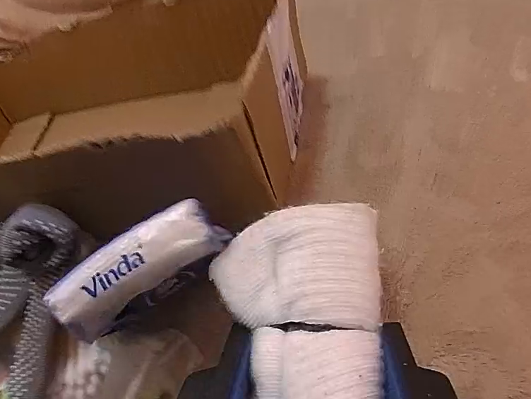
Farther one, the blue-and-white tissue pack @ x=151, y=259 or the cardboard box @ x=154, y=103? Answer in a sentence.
Out of the blue-and-white tissue pack @ x=151, y=259 and the cardboard box @ x=154, y=103, the one further from the camera is the cardboard box.

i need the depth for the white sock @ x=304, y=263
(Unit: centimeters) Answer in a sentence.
The camera sees the white sock @ x=304, y=263 at a depth of 11.4 cm.

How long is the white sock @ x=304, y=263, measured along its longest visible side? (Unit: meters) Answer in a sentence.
The overall length of the white sock @ x=304, y=263 works out to 0.048 m.

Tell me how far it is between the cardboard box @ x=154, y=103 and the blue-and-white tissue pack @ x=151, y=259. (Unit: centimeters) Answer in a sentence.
Measured point to point, the cardboard box @ x=154, y=103 and the blue-and-white tissue pack @ x=151, y=259 are 18.5 cm apart.

